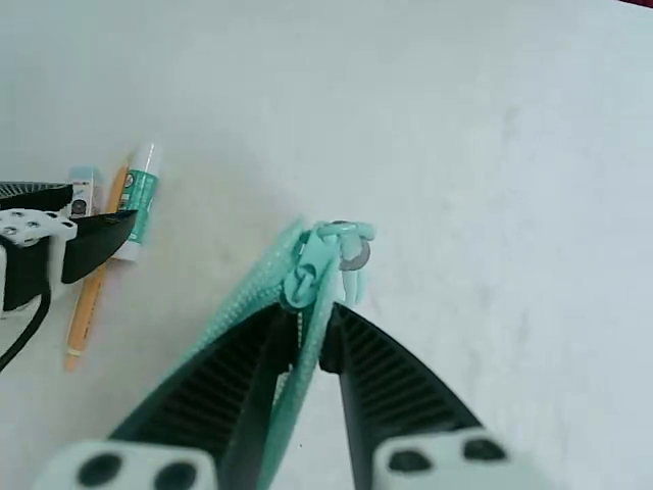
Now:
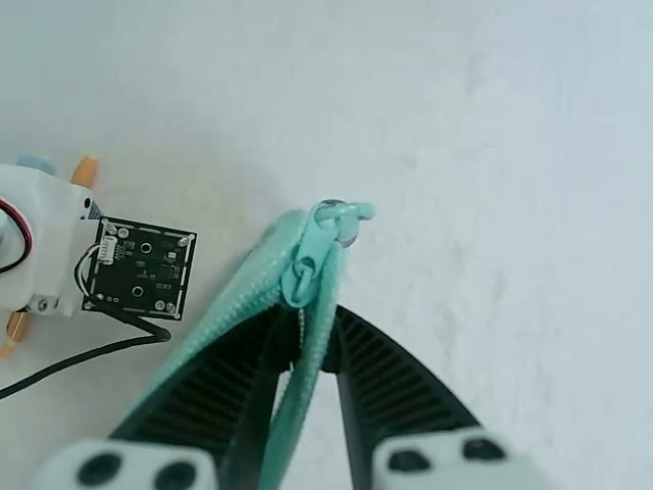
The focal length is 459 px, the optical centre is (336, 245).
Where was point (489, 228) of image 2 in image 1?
[516, 271]
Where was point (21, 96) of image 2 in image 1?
[89, 118]
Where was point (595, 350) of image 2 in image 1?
[614, 397]
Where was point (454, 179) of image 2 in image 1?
[485, 223]
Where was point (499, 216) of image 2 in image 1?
[526, 261]
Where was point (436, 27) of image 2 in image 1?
[474, 82]
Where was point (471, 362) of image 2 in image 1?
[494, 401]
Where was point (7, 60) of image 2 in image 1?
[78, 84]
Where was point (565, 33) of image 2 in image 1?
[594, 96]
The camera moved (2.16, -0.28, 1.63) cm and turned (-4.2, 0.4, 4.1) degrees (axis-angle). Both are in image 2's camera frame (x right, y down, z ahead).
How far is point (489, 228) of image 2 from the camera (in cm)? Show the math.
In image 1: (516, 271)
Lens distortion: small
Corrected for the turn = (516, 271) rotated by (4.2, -0.4, -4.1) degrees = (512, 225)
Disparity in x = 512 - 489 = 23 px
Pixels from centre = 512 - 336 = 176 px
Depth = (focal length * move right - pixels from centre * move ahead) / disparity = (459 * 2.16 - 176 * 1.63) / 23 = (991.44 - 286.88) / 23 = 704.56 / 23 = 30.6 cm
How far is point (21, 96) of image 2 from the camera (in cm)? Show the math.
In image 1: (89, 118)
Lens distortion: small
Corrected for the turn = (89, 118) rotated by (4.2, -0.4, -4.1) degrees = (69, 99)
Disparity in x = 69 - 21 = 48 px
Pixels from centre = 69 - 336 = -267 px
Depth = (focal length * move right - pixels from centre * move ahead) / disparity = (459 * 2.16 - (-267) * 1.63) / 48 = (991.44 - (-435.21)) / 48 = 1426.65 / 48 = 29.7 cm
